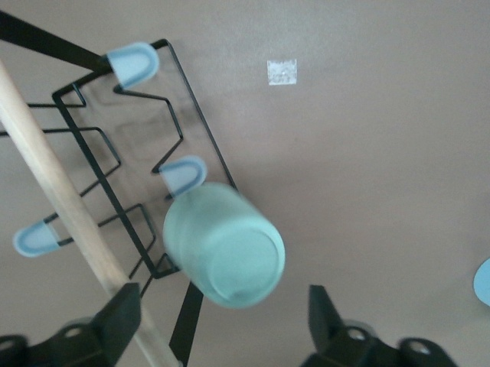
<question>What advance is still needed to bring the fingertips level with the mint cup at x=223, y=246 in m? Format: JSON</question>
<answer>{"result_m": 0.015}</answer>
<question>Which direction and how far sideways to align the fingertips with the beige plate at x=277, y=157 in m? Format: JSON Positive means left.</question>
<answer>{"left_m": null}</answer>
